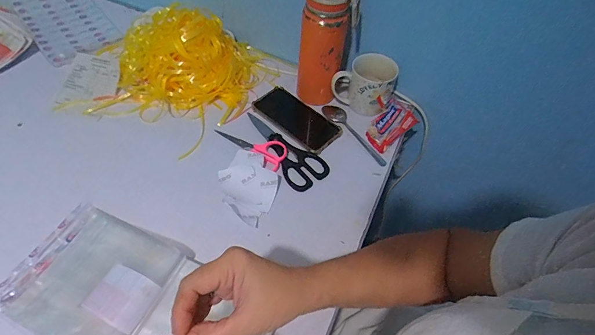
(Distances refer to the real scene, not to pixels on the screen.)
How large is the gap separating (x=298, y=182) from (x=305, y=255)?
0.402 ft

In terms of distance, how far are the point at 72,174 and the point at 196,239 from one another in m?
0.26

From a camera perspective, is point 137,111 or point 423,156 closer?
point 137,111

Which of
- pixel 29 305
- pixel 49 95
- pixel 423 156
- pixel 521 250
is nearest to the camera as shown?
pixel 521 250

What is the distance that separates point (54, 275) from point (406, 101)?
2.133 feet

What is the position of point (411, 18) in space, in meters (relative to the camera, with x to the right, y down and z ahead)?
(0.162, -0.212, 0.513)

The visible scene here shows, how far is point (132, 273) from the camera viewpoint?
1.473 feet

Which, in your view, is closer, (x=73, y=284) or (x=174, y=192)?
(x=73, y=284)

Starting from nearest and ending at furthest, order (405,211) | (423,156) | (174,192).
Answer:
(174,192), (423,156), (405,211)

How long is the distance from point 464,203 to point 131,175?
79.7 centimetres

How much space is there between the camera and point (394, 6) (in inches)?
20.13

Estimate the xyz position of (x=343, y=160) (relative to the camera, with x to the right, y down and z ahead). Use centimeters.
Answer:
(7.9, -1.3, 63.0)

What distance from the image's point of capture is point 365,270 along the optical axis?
37.9 centimetres

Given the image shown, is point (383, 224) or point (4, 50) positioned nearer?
point (4, 50)

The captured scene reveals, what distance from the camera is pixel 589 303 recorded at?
21.9cm

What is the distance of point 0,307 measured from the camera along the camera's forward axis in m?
0.44

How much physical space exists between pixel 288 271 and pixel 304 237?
0.22 m

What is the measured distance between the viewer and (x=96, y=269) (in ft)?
1.55

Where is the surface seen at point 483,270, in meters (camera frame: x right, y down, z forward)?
(0.196, 0.109, 0.380)

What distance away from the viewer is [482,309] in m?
0.29

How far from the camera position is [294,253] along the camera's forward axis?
1.762ft

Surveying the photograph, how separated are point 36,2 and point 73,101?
346mm

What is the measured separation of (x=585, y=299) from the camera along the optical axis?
22.3cm
